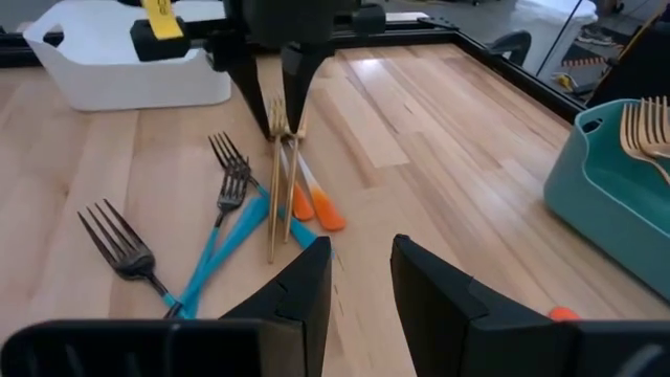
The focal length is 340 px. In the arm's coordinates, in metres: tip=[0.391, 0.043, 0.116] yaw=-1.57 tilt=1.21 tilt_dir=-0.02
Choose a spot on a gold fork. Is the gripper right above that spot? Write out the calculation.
Gold fork: pixel (654, 129)
Going straight down, the gripper lands: below the image
Gap right in the image ≈ 0.288 m
Gap up in the image ≈ 0.203 m
Image right, in the arm's axes = (cos(yaw), sin(yaw)) = (cos(-1.57), sin(-1.57)) = (0.001, -1.000)
Image up, in the arm's axes = (-sin(yaw), cos(yaw)) = (1.000, 0.001)
Move = gap right × image right + gap up × image up = 0.288 × (0.001, -1.000) + 0.203 × (1.000, 0.001) = (0.203, -0.288) m
Target = tip + move = (0.391, 0.043) + (0.203, -0.288) = (0.594, -0.245) m
Length of the move = √(0.203² + (-0.288)²) = 0.352 m
Lined up (within 0.02 m)? 0.352 ≥ 0.02, so no
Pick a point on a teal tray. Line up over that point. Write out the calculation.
Teal tray: pixel (631, 225)
Going straight down, the gripper lands: below the image
Gap right in the image ≈ 0.213 m
Gap up in the image ≈ 0.101 m
Image right, in the arm's axes = (cos(yaw), sin(yaw)) = (cos(-1.57), sin(-1.57)) = (0.001, -1.000)
Image up, in the arm's axes = (-sin(yaw), cos(yaw)) = (1.000, 0.001)
Move = gap right × image right + gap up × image up = 0.213 × (0.001, -1.000) + 0.101 × (1.000, 0.001) = (0.101, -0.213) m
Target = tip + move = (0.391, 0.043) + (0.101, -0.213) = (0.492, -0.170) m
Length of the move = √(0.101² + (-0.213)²) = 0.236 m
Lined up before moving (within 0.02 m)? 0.236 ≥ 0.02, so no
